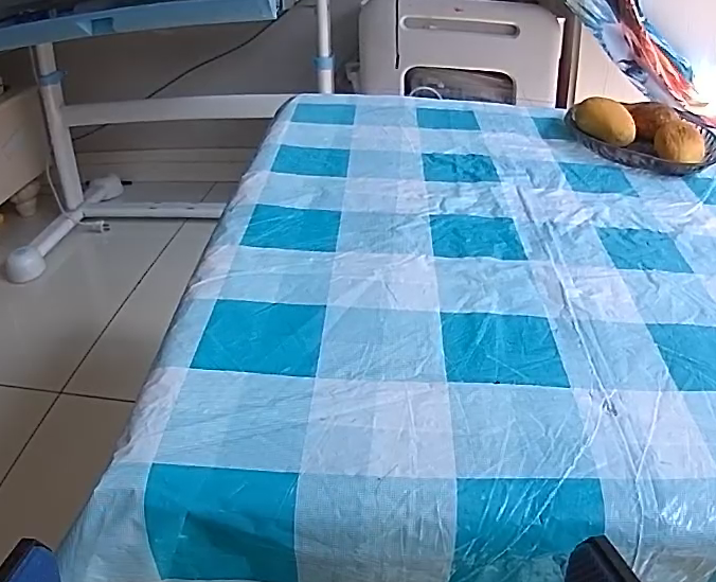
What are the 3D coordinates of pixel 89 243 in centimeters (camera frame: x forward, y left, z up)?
(129.5, 56.2, 11.0)

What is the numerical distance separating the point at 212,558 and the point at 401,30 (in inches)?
39.76

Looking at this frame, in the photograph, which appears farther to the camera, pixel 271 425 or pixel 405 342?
pixel 405 342

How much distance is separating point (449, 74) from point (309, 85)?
0.34 meters

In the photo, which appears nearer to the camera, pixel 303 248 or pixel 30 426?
pixel 303 248

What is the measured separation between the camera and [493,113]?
1.946 feet

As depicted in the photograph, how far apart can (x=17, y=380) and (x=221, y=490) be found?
2.839 feet

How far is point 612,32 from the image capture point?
97.8 centimetres

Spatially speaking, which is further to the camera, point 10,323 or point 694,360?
point 10,323

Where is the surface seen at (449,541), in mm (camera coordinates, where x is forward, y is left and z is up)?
(210, -32, -84)

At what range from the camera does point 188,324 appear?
0.30m

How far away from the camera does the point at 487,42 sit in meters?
1.06

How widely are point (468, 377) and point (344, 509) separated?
0.09 meters

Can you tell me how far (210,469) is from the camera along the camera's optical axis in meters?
0.22

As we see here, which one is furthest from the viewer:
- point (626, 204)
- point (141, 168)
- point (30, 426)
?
point (141, 168)

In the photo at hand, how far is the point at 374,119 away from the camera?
1.864 feet

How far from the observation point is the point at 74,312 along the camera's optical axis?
1.09 metres

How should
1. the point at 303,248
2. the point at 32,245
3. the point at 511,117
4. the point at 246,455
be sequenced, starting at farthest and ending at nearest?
the point at 32,245, the point at 511,117, the point at 303,248, the point at 246,455

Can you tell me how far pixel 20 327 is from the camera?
1.05 meters

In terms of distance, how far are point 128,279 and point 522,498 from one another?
1084 millimetres

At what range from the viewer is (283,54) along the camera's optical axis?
1316 millimetres

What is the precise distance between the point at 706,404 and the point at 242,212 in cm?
28.9

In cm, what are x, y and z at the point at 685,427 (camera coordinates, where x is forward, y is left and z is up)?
(24.7, -13.9, -5.4)
